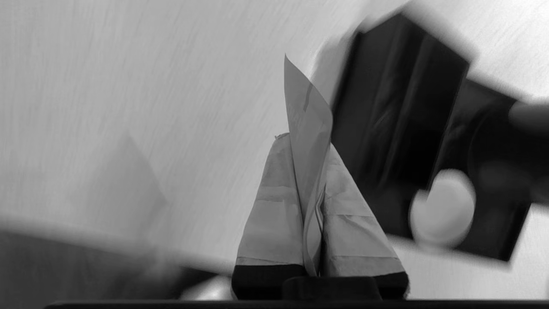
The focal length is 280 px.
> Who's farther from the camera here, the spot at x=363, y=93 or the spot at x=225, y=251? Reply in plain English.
The spot at x=225, y=251 is further away.
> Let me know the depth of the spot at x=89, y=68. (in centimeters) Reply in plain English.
Maybe 28.1 cm.
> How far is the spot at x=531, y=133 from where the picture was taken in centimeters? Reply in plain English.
About 32.4 cm from the camera.
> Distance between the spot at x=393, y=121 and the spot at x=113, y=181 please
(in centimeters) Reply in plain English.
Somewhere around 30.0 cm.
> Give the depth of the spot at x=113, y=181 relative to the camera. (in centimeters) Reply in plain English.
Maybe 30.0 cm.
